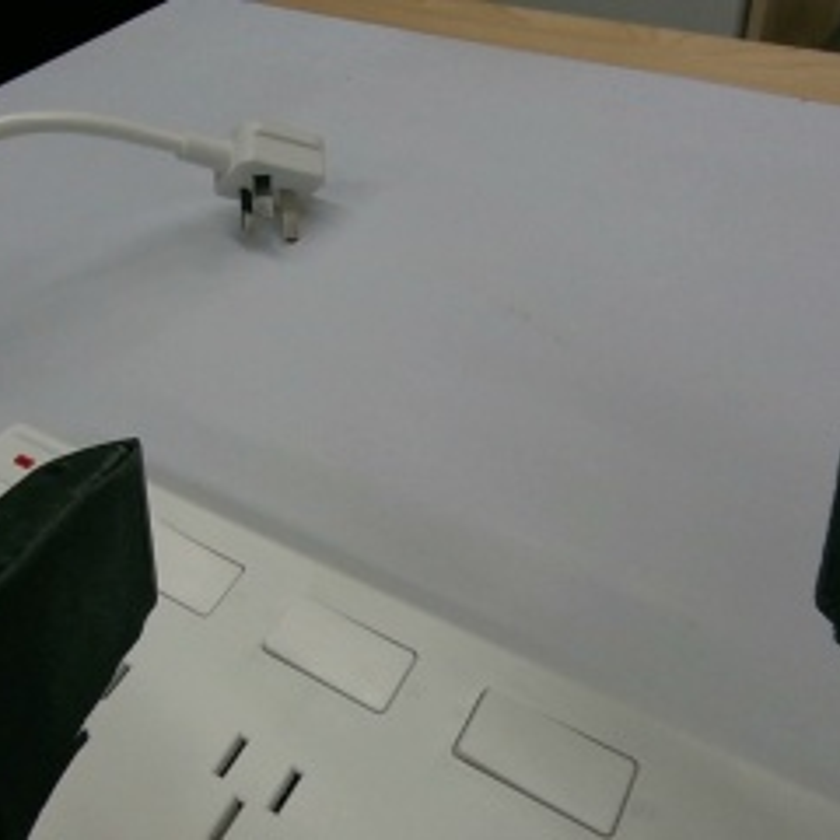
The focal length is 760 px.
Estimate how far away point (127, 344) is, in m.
0.265
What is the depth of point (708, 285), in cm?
24.6
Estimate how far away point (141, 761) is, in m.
0.141
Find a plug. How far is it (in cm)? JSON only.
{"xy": [271, 176], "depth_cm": 28.1}
